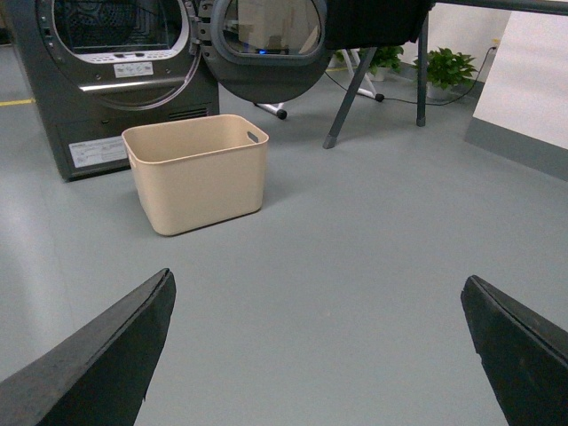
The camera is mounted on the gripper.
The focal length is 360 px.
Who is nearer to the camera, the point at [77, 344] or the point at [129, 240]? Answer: The point at [77, 344]
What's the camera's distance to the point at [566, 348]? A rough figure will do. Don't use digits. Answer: Seven centimetres
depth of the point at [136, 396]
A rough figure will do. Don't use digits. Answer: Eight centimetres
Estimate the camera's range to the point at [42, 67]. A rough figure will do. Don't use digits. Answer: One hundred three centimetres
